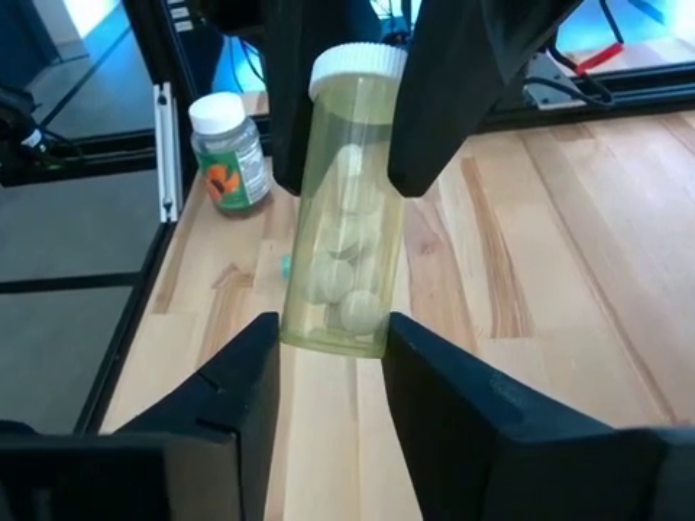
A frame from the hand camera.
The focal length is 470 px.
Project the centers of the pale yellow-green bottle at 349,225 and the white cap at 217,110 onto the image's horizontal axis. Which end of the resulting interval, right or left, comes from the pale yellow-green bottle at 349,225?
right
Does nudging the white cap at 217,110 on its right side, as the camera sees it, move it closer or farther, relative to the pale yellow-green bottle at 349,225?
farther
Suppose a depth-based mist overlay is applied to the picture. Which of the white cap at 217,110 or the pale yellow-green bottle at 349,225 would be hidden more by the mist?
the white cap
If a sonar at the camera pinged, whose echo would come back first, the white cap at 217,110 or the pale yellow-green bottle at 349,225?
the pale yellow-green bottle
